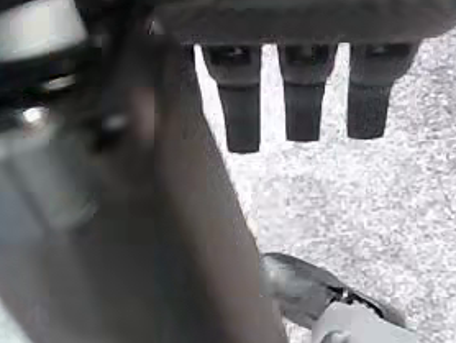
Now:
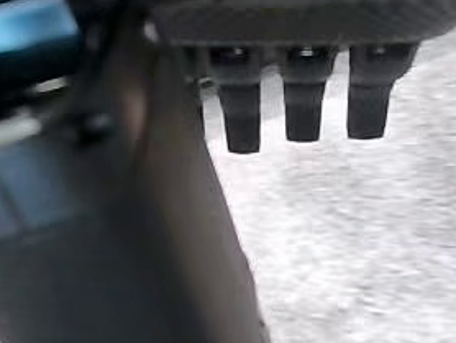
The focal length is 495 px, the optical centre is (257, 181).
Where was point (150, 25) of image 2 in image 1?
on the gripper
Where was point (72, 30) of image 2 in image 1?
moved
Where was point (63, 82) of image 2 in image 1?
on the gripper
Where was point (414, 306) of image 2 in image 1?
[342, 146]
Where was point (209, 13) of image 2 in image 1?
on the gripper
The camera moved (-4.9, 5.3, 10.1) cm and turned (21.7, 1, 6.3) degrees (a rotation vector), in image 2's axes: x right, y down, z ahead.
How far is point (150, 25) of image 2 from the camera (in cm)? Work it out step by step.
Same point in image 1: it moves with the camera, so can't triangulate
Depth ≈ 6.2 cm
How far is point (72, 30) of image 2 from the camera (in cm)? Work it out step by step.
Same point in image 1: it moved, so can't triangulate
Depth ≈ 5.7 cm
